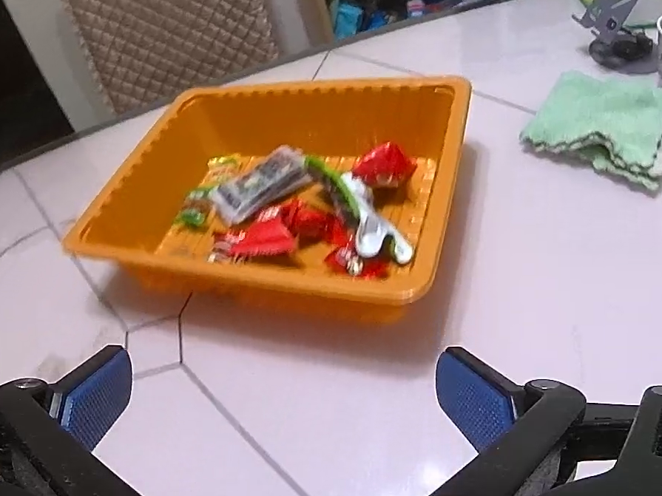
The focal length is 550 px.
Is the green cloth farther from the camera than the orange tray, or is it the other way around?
orange tray
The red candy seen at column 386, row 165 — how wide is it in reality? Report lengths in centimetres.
3.6
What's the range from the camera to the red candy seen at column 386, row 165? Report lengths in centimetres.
40.4
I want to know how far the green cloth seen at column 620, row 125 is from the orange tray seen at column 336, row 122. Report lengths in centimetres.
24.1
